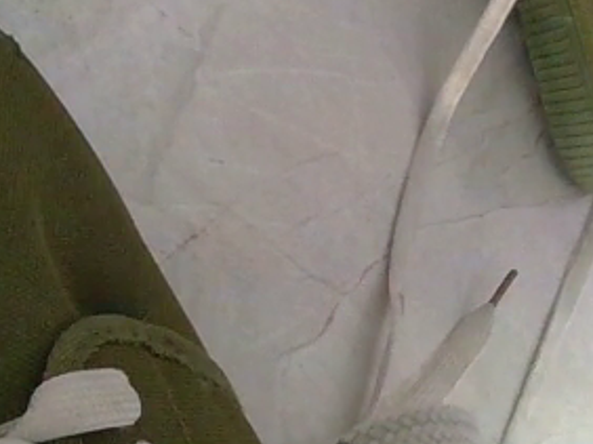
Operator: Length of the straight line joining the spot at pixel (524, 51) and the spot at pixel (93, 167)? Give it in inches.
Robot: 8.8 in
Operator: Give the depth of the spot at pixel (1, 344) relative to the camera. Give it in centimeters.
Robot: 14.4 cm
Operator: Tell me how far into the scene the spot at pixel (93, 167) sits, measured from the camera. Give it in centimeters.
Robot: 17.5 cm
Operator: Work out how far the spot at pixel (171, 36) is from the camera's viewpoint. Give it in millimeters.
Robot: 232 mm
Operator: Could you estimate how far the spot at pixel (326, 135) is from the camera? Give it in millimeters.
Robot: 266 mm
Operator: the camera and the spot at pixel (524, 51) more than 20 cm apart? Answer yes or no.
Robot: yes
